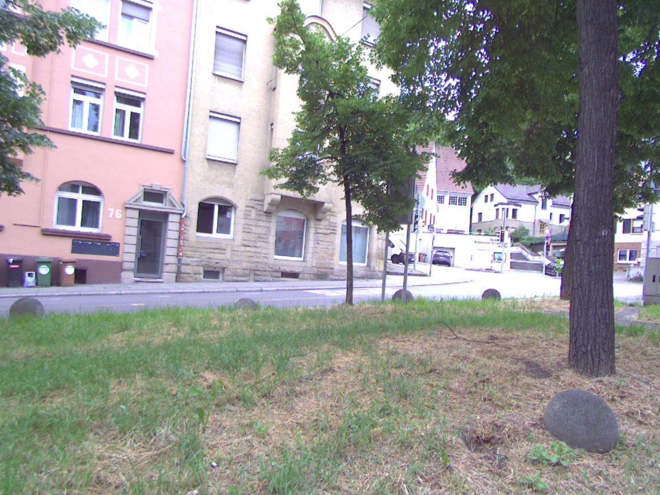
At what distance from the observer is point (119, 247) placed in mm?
16288

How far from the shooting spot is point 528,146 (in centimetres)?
715

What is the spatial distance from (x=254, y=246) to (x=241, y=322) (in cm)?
1243

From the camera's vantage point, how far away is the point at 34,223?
48.8 feet

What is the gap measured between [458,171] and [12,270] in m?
13.9

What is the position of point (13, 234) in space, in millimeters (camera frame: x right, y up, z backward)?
(-10298, 413, -14583)

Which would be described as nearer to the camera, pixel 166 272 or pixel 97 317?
pixel 97 317

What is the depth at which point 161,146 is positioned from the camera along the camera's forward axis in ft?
55.7

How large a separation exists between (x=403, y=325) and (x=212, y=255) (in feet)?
42.0

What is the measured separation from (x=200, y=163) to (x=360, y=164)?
404 inches

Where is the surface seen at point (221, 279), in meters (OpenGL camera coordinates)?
(-4.25, -1.20, -17.77)

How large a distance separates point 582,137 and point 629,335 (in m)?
3.45

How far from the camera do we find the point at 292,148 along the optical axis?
8.43 meters

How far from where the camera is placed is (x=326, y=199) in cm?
2002

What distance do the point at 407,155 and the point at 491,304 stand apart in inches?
136

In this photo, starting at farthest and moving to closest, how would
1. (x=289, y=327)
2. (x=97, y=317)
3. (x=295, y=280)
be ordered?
1. (x=295, y=280)
2. (x=97, y=317)
3. (x=289, y=327)

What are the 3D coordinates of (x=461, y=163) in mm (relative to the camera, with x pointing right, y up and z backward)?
(1962, 1205, -7049)

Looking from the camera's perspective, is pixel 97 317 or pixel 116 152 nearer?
pixel 97 317

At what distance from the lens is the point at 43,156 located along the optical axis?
49.1 feet

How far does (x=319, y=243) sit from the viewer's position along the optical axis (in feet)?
68.1

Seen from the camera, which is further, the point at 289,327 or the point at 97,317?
the point at 97,317

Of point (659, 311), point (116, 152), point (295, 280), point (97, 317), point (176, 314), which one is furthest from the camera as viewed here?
point (295, 280)

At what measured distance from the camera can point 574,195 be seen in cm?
513
